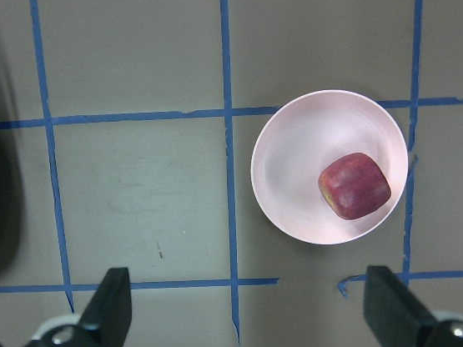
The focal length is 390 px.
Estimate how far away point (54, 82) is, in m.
0.496
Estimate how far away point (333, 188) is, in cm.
44.7
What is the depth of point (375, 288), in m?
0.134
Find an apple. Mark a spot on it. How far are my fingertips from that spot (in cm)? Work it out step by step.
Where the fingertips would meet: pixel (246, 276), depth ≈ 15.9 cm
Apple: pixel (354, 186), depth ≈ 43.6 cm
Forward = object depth - fingertip depth = 43.6 - 15.9 = 27.7 cm
Right of the fingertips ≈ 14.1 cm
Down from the fingertips ≈ -3.3 cm
Total distance = √(forward² + right² + down²) = √(27.7² + 14.1² + (-3.3)²) = 31.3 cm
